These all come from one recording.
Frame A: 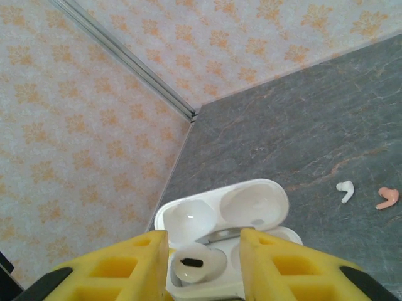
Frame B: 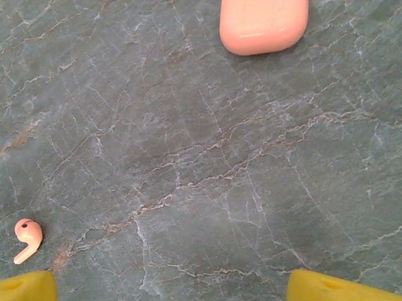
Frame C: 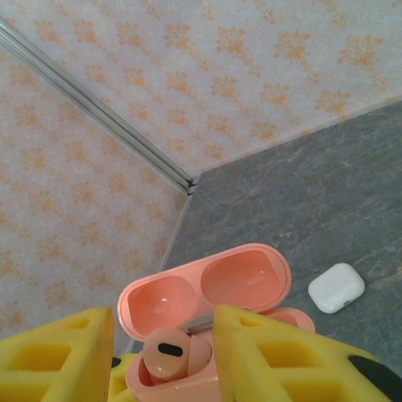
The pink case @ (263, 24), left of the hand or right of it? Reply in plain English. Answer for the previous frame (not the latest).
Right, that's it.
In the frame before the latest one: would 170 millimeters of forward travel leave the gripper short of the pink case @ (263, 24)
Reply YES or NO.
NO
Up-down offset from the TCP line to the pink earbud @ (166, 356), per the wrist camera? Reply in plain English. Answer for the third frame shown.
Roughly 16 millimeters down.
